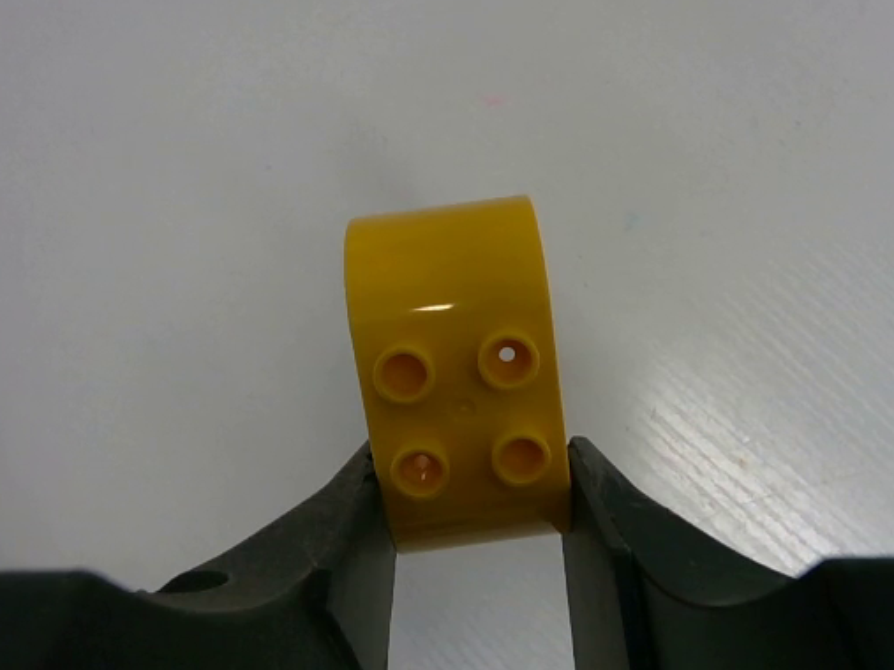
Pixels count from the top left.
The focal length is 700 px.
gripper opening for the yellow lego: 3.2 centimeters.
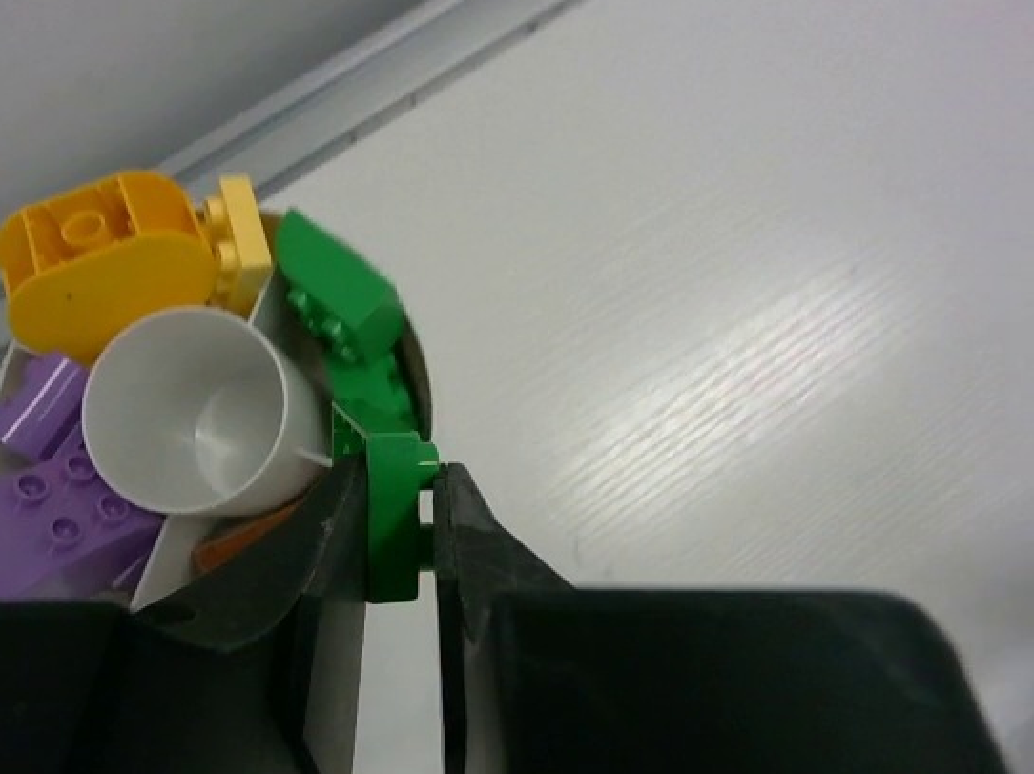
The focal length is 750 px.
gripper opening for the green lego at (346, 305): 2.6 centimeters.
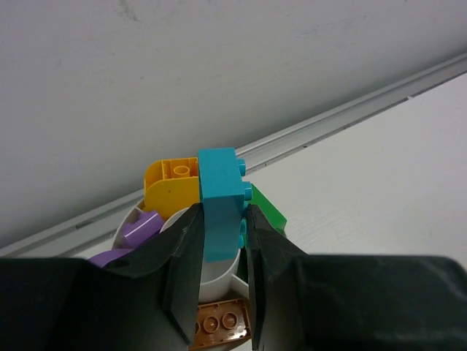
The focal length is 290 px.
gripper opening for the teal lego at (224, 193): 1.8 centimeters.
